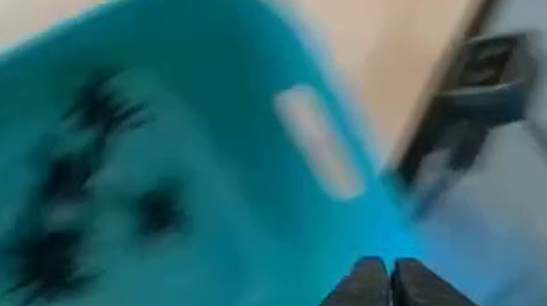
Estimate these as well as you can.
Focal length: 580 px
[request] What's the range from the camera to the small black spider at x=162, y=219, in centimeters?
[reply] 23.2 cm
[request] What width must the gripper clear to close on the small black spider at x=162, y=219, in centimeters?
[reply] 1.7 cm
